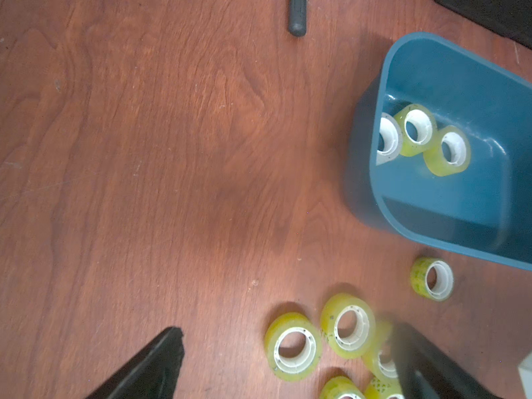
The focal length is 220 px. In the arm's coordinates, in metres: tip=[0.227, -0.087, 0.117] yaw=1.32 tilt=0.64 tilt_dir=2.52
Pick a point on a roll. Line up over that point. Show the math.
Roll: at (291, 369)
Spot straight below the gripper: (257, 280)
Offset right in the image ≈ 0.028 m
Offset up in the image ≈ -0.067 m
Image right, in the arm's axes = (cos(yaw), sin(yaw)) = (cos(1.32), sin(1.32)) = (0.248, 0.969)
Image up, in the arm's axes = (-sin(yaw), cos(yaw)) = (-0.969, 0.248)
Move = offset right * image right + offset up * image up = 0.028 * (0.248, 0.969) + (-0.067) * (-0.969, 0.248) = (0.072, 0.011) m
Goal = tip + move = (0.227, -0.087) + (0.072, 0.011) = (0.299, -0.076) m
Length of the move = sqrt(0.072^2 + 0.011^2) = 0.073 m
Lined up to begin with (within 0.02 m)? 0.073 >= 0.02, so no
